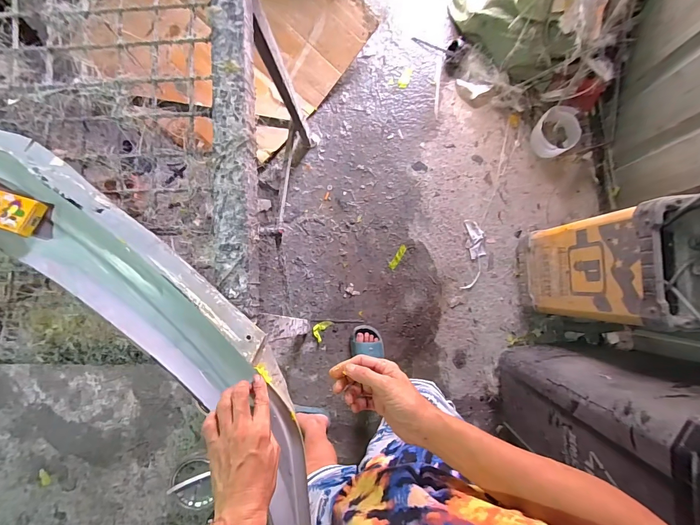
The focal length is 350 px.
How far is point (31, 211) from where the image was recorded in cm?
46.9

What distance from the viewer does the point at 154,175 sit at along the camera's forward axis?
20.29 inches

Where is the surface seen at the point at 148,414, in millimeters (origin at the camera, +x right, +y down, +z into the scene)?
(-716, 546, 1242)

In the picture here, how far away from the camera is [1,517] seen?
1212 mm

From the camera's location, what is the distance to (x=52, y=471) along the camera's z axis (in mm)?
1233

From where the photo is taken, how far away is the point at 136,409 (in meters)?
1.249

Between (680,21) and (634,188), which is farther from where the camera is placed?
(634,188)

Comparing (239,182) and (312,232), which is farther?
(312,232)

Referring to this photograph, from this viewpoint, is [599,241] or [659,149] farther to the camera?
[659,149]

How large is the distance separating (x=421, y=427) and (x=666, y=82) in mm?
1376

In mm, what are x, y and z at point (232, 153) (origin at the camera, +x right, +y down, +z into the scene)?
(-162, -152, 496)

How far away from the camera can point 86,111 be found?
539 mm

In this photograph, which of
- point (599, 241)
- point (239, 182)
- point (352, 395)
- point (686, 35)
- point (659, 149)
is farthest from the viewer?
point (659, 149)

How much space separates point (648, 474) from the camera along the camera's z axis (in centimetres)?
59.4

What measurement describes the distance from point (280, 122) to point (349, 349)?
0.831 m

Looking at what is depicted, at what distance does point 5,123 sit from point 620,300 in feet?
4.160

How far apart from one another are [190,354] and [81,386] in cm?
110.2

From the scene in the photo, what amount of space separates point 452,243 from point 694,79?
82.8 cm

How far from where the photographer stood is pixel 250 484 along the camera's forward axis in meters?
0.370

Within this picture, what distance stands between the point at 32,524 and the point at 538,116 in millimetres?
2347

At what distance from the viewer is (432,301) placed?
1.301 m

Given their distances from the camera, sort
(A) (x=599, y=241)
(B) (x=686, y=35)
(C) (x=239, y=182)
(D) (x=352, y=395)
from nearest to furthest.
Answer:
(D) (x=352, y=395), (C) (x=239, y=182), (A) (x=599, y=241), (B) (x=686, y=35)

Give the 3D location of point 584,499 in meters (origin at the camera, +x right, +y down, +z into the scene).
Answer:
(0.232, 0.234, 0.325)
